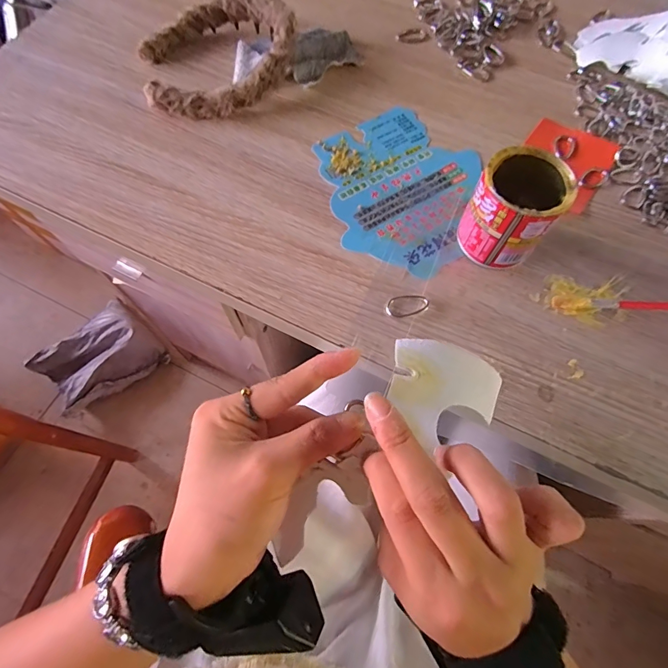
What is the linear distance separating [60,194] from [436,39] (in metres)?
0.419

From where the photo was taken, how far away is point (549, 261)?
34.4 cm

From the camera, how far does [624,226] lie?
358 millimetres

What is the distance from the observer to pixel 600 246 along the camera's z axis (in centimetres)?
35.0

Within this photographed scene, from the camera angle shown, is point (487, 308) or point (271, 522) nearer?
point (271, 522)

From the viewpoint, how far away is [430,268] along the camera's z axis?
13.35 inches

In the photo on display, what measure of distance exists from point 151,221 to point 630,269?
1.339 feet

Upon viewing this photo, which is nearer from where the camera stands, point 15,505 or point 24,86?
point 24,86

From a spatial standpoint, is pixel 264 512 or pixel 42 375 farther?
pixel 42 375

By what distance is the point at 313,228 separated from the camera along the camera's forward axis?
35.1 centimetres

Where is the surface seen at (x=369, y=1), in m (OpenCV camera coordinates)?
(0.042, -0.392, 0.478)

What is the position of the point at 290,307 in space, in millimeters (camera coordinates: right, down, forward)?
(-34, -21, 320)

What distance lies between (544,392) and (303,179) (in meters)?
0.272

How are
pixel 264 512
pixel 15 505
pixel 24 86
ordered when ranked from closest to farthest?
pixel 264 512, pixel 24 86, pixel 15 505

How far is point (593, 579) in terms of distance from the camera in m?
0.820

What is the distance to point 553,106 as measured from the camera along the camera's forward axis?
419mm

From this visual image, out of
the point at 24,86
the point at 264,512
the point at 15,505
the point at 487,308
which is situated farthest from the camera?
the point at 15,505

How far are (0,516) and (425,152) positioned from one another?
1.150m

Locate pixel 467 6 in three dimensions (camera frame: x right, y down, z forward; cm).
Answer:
(15.6, -38.2, 47.3)

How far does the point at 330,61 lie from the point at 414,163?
15.0 centimetres

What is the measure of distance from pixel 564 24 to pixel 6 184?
0.602 metres

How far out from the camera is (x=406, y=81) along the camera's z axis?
42.7 cm

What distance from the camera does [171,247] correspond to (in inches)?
13.24
